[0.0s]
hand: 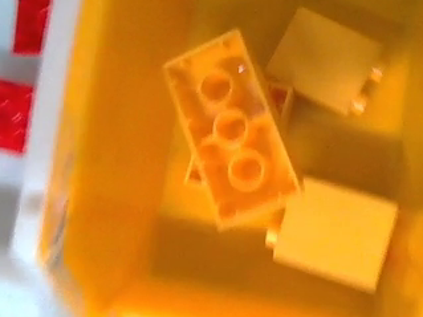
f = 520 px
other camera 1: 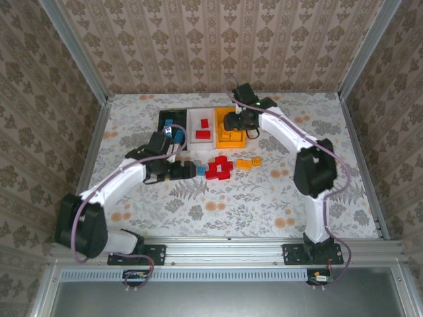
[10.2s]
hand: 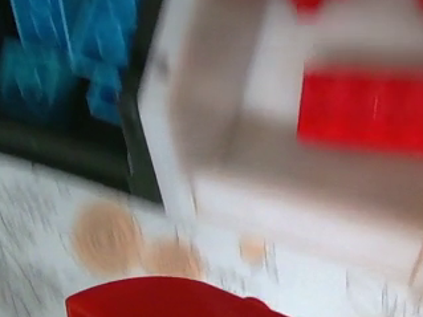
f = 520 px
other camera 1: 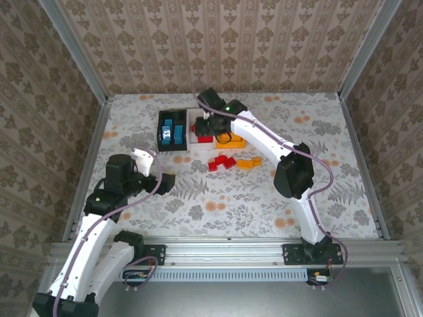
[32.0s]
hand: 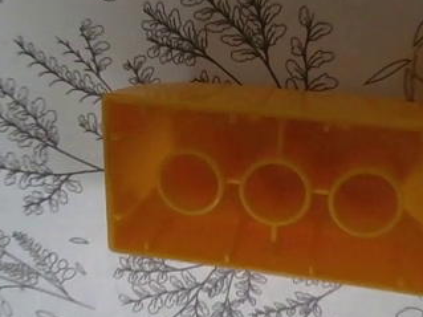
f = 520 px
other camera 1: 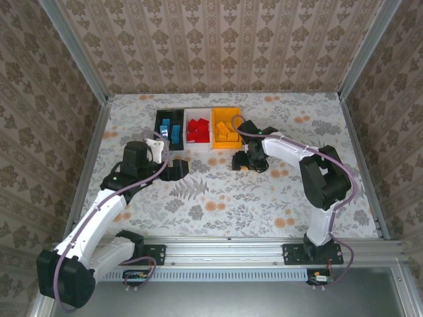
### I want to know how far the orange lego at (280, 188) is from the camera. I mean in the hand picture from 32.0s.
0.096 m

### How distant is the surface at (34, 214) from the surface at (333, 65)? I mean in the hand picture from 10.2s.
0.178 m

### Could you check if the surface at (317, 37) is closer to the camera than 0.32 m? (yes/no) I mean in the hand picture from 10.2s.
Yes

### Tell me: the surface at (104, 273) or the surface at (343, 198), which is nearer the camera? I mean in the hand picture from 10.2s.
The surface at (343, 198)

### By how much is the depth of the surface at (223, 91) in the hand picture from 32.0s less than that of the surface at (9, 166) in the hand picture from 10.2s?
0.196 m

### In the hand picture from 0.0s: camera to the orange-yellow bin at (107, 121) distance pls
0.178 m

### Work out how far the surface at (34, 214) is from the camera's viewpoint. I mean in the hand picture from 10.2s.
0.290 m

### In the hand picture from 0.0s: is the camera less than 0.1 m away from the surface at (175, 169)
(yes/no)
No

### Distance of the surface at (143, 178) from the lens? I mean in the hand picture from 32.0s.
0.100 m

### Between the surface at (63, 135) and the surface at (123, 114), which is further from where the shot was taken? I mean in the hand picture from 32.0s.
The surface at (63, 135)

